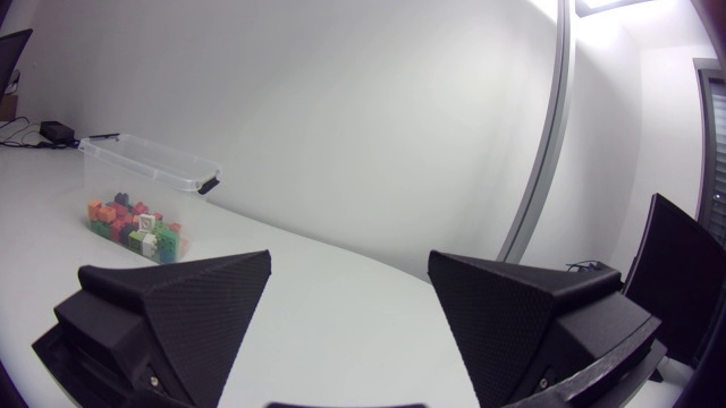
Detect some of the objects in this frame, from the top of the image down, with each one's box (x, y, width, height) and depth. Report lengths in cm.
1. colorful toy block: [138, 214, 17, 19]; 33.1 cm
2. colorful toy block: [155, 228, 24, 30]; 35.0 cm
3. colorful toy block: [128, 231, 16, 23]; 33.4 cm
4. colorful toy block: [142, 233, 15, 24]; 34.3 cm

